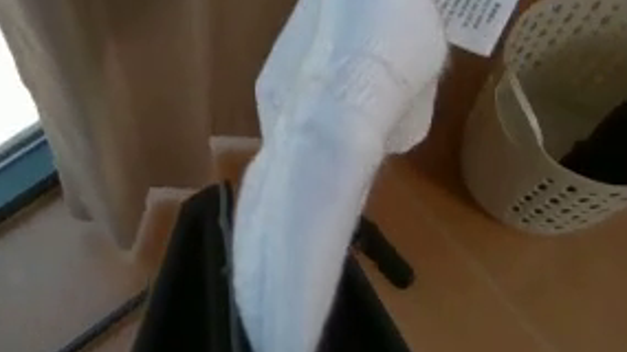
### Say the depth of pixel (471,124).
about 1.488m

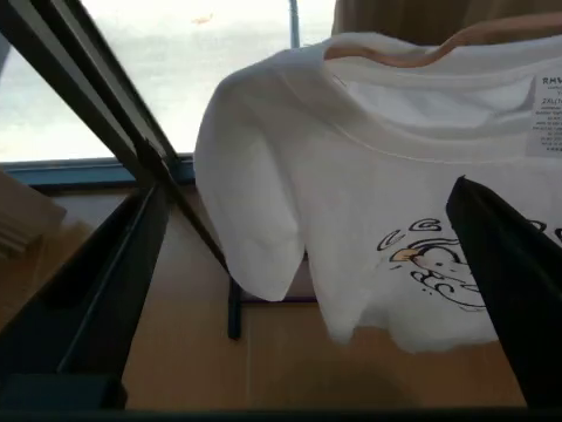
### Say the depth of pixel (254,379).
about 1.232m

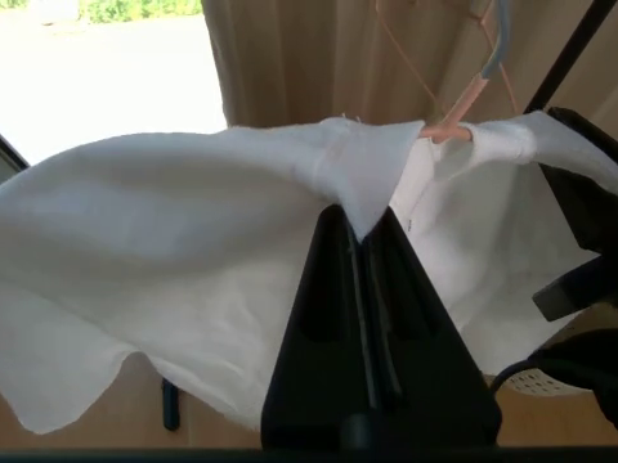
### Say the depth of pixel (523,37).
about 0.738m

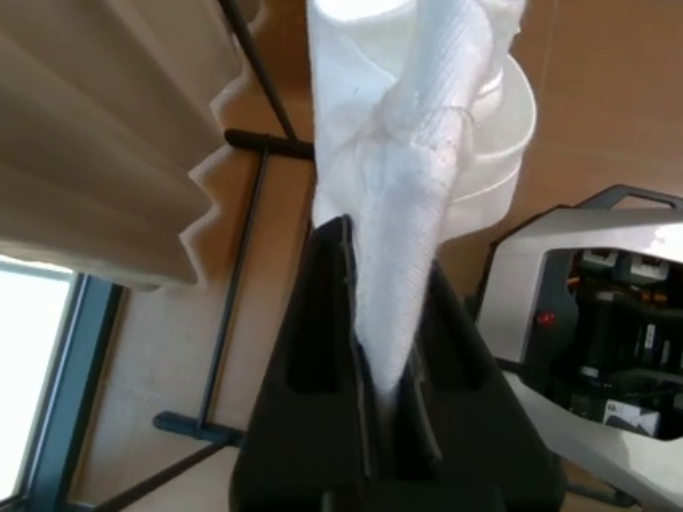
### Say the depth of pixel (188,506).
about 1.275m

